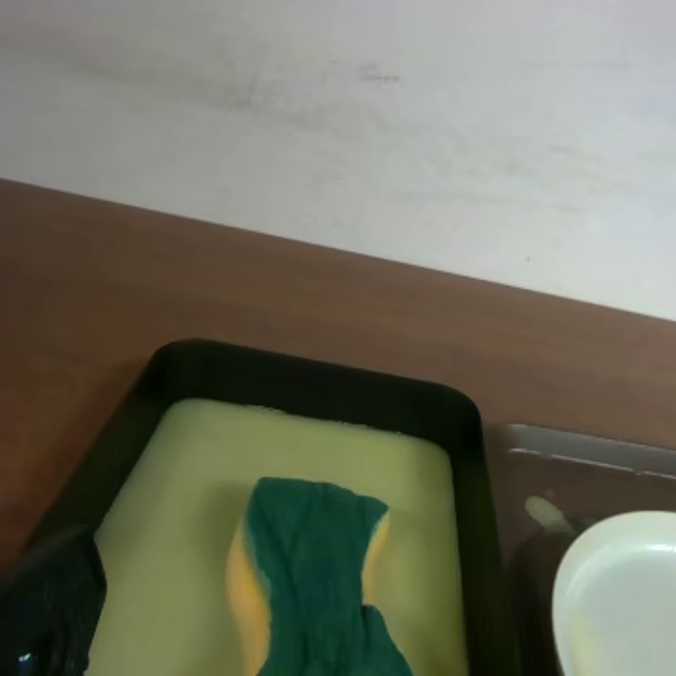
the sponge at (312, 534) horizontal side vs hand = left
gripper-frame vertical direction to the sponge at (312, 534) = down
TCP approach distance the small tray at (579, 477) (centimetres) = 24.3
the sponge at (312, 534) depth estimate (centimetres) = 26.8
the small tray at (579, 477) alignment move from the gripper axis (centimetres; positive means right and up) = [11.1, -18.1]
